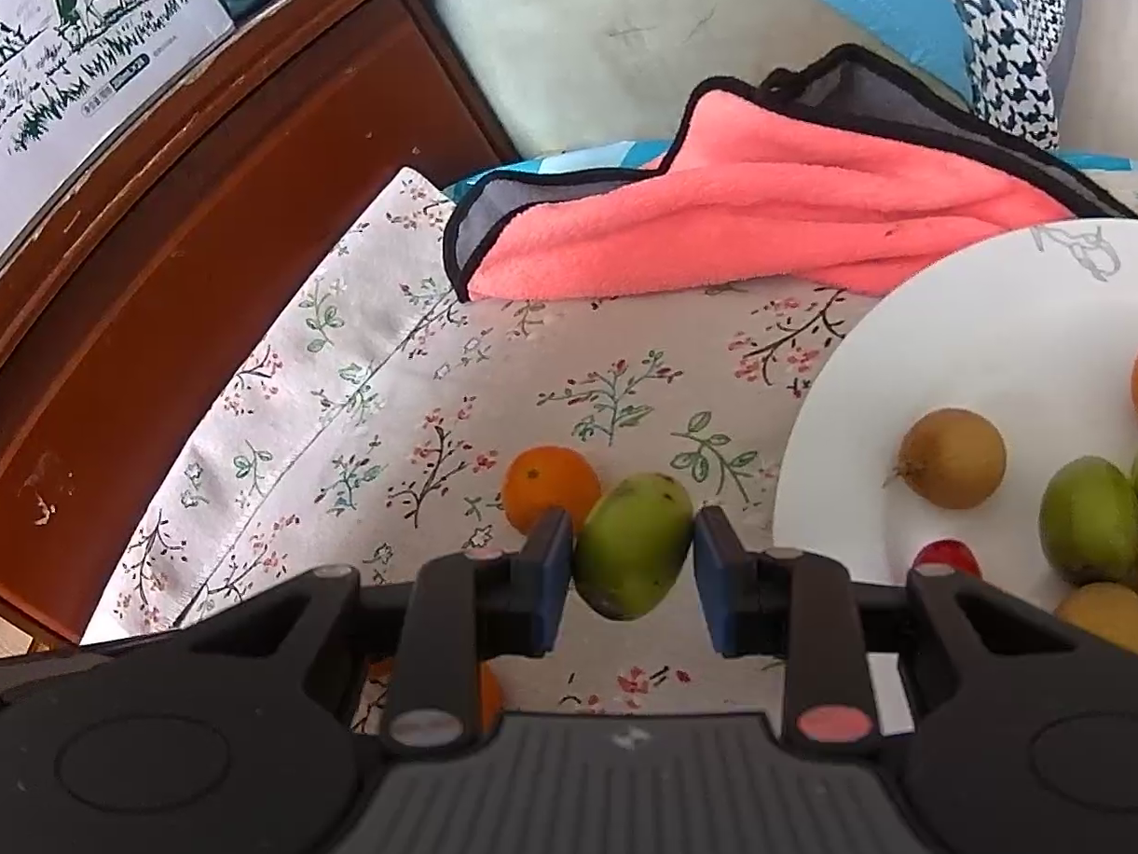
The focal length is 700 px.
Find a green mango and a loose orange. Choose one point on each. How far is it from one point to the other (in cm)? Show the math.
Green mango: at (632, 545), depth ≈ 12.0 cm
Loose orange: at (551, 485), depth ≈ 22.2 cm
Offset in the image plane ≈ 2.6 cm
Depth offset = 22.2 - 12.0 = 10.2 cm
Distance = √(offset in the image plane² + depth offset²) = √(2.6² + 10.2²) = 10.5 cm
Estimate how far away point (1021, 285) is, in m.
0.205
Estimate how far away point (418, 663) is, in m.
0.067
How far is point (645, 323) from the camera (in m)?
0.290
